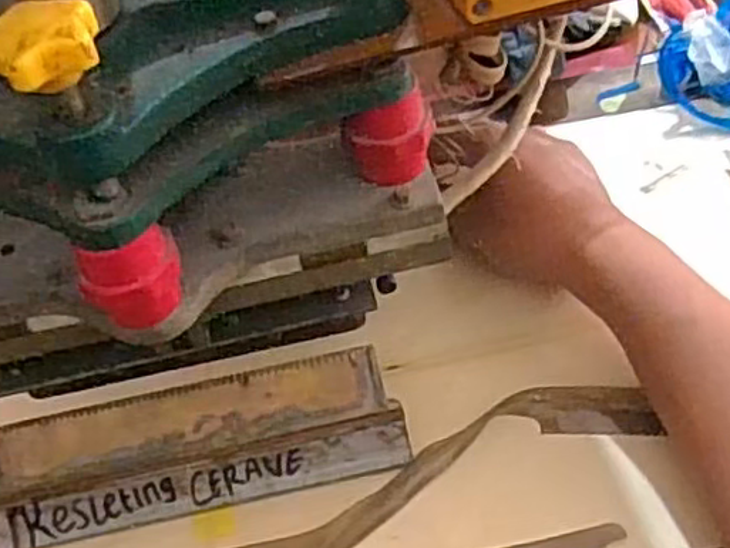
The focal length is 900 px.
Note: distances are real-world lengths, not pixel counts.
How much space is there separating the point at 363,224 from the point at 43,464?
7.50 inches

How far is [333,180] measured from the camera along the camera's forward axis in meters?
0.389

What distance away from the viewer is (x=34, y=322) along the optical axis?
0.399 meters

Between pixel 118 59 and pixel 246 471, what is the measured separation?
20.7 centimetres

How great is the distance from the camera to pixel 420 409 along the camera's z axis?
46.3 cm

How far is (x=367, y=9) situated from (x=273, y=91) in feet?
0.158

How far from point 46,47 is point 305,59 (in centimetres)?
10.3

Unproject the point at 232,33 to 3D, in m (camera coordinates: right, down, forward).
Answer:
(-0.050, -0.090, 0.340)

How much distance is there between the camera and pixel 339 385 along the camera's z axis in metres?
0.432

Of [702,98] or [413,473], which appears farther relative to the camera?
[702,98]

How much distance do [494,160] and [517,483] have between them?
0.506ft

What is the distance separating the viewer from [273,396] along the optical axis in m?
0.429

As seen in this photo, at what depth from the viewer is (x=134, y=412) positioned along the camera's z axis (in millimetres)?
431

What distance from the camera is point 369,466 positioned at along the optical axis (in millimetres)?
436

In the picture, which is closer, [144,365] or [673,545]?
[673,545]

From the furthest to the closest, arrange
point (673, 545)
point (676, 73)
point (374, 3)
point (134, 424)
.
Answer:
point (676, 73)
point (134, 424)
point (673, 545)
point (374, 3)

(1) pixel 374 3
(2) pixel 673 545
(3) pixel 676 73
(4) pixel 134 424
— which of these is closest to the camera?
(1) pixel 374 3

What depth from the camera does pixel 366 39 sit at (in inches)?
13.73

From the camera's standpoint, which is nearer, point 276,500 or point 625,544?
point 625,544

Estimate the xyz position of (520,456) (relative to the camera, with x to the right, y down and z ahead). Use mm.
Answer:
(75, 88, 435)

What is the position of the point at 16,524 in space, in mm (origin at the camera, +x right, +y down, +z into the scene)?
(-166, 119, 435)

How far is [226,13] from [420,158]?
4.03 inches

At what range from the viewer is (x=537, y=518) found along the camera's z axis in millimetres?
408
